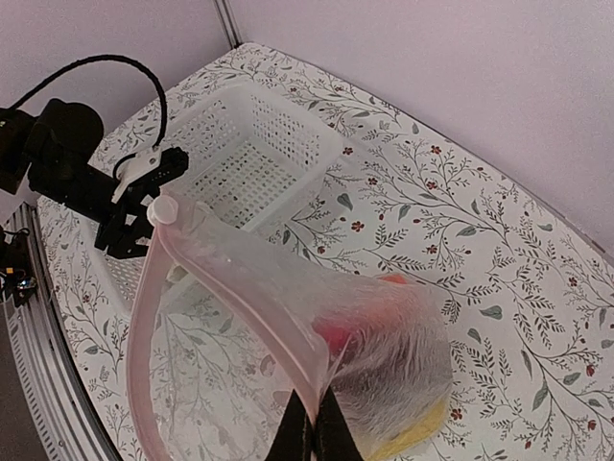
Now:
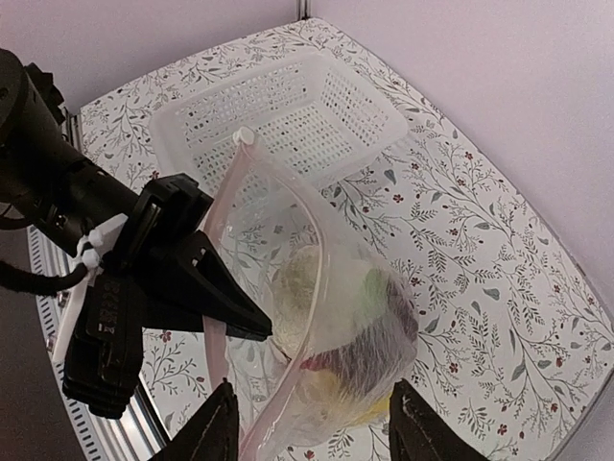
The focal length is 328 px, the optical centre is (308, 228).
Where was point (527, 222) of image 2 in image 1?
[521, 210]
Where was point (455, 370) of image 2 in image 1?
[458, 416]
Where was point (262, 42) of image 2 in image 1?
[194, 85]
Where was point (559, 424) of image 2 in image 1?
[601, 442]
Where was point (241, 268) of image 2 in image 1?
[197, 346]
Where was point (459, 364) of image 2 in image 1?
[462, 408]
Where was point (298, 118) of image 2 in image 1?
[235, 161]
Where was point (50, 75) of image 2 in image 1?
moved
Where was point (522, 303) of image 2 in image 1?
[532, 314]
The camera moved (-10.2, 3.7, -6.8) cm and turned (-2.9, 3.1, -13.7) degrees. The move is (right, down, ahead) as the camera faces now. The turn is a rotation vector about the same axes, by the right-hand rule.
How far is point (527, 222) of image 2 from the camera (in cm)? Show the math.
In image 1: (521, 210)
Lens distortion: too large to triangulate
Depth ≈ 50.4 cm
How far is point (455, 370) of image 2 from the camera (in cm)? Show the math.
In image 1: (458, 416)
Lens distortion: too large to triangulate
Depth ≈ 39.2 cm
